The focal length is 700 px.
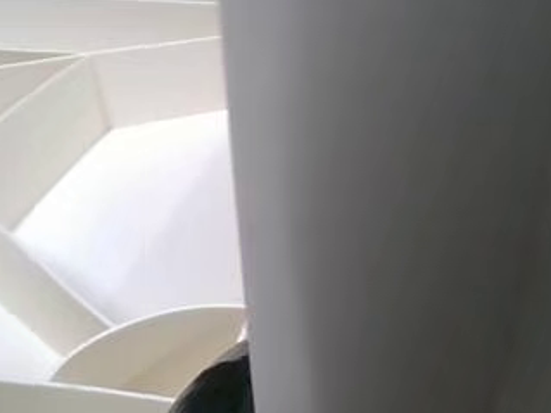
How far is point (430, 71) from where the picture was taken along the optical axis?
4.7 centimetres

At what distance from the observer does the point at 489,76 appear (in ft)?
0.15

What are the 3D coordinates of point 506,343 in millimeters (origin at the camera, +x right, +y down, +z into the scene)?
(18, 11, 52)

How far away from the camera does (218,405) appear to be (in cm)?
6.5

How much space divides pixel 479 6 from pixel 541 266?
1.9 cm

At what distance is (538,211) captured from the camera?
0.05 meters

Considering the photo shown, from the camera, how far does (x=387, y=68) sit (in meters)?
0.05

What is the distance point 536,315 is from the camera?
51 mm

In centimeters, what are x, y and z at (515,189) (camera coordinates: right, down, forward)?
(1.7, -0.1, 4.8)

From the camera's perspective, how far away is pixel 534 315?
0.169 feet

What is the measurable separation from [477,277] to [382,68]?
0.02 m

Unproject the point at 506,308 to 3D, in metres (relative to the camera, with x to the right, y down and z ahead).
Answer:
(0.018, 0.008, 0.052)

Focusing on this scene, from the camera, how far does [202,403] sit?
66mm

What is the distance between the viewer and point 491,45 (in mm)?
45
